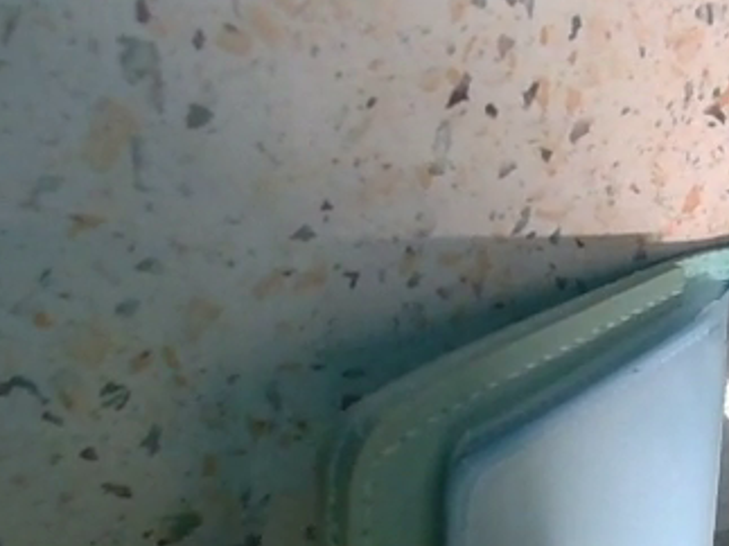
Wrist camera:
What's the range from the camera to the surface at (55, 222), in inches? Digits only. 2.7
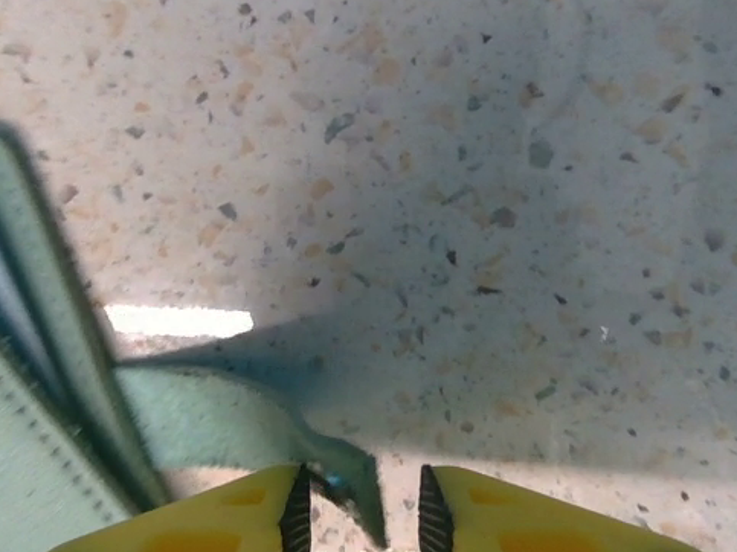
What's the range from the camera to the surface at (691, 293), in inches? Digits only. 3.5
